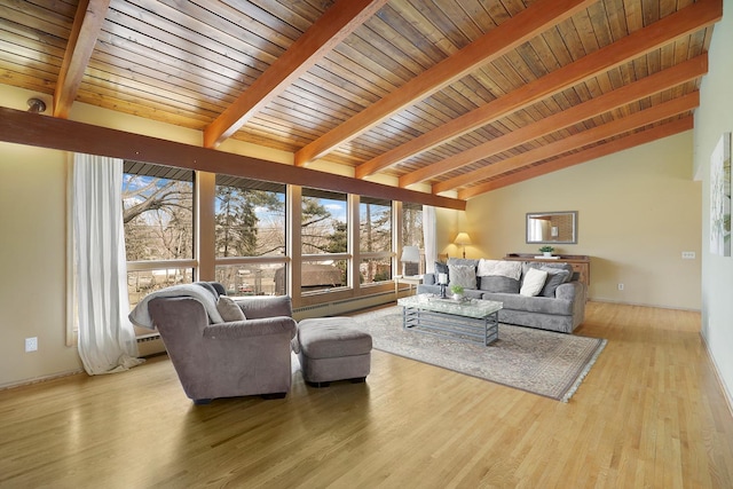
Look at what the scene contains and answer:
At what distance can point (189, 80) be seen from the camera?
10.4ft

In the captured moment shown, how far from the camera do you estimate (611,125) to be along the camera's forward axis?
18.0ft

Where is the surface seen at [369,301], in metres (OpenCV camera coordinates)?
(0.05, 1.03, 6.38)

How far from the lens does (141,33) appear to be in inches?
100

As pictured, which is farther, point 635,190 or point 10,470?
point 635,190

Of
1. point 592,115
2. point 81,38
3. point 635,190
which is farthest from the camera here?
point 635,190

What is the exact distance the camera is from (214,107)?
366 cm

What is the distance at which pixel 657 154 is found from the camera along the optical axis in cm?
630

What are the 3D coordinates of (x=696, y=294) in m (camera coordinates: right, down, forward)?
(5.62, 0.86, 6.01)

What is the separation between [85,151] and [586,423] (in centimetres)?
450

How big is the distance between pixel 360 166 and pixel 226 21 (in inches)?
137

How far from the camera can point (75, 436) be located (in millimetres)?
2217

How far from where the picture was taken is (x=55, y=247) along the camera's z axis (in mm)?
3170

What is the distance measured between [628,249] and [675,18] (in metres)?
4.56

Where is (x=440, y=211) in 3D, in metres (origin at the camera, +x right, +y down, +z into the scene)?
(1.70, -0.76, 8.10)

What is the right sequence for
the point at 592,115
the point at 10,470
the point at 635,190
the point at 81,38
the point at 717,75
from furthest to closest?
the point at 635,190 > the point at 592,115 > the point at 717,75 > the point at 81,38 > the point at 10,470

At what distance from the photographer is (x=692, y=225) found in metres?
6.02

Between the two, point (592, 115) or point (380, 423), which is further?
point (592, 115)

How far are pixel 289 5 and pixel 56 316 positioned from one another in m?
3.33

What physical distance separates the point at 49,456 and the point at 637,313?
24.1 feet

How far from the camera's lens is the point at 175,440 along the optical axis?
7.14 feet

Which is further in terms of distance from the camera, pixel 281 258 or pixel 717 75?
pixel 281 258

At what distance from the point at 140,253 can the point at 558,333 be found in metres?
5.03
